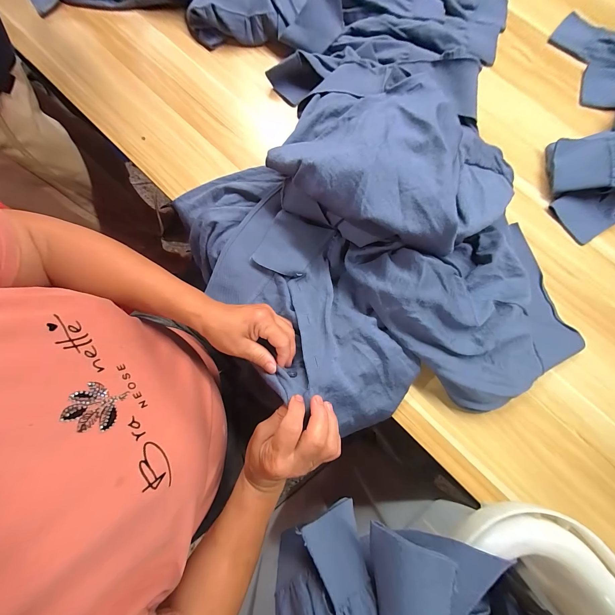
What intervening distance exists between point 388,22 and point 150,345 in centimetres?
62.6

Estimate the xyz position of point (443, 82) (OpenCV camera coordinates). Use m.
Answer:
(0.177, -0.292, 0.344)

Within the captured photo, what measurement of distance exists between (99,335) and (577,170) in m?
0.64

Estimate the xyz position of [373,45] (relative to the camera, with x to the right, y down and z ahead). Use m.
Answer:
(0.107, -0.430, 0.435)

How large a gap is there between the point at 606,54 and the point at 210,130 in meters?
0.68

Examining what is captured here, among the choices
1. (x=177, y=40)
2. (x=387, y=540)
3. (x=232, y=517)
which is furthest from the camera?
(x=177, y=40)

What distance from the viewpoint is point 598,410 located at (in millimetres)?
352

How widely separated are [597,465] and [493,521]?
224 mm

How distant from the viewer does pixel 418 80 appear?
1.052 feet

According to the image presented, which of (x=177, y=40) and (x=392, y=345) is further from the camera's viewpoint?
(x=177, y=40)

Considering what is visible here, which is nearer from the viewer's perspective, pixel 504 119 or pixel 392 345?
pixel 392 345

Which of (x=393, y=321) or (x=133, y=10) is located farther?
(x=133, y=10)

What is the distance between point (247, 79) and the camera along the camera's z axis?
1.481ft

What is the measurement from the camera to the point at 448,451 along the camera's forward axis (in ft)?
1.12

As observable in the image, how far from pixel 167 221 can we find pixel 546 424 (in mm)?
1263

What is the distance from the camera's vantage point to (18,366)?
176 millimetres

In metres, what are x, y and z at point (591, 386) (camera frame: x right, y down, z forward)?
(0.382, 0.107, 0.358)

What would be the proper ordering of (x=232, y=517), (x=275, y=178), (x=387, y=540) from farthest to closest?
(x=275, y=178) > (x=232, y=517) > (x=387, y=540)

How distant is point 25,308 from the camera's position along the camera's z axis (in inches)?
7.86

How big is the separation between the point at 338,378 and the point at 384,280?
0.419ft

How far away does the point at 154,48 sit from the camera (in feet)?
1.50

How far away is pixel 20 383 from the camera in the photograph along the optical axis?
173 mm

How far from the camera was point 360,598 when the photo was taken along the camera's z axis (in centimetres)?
23.1
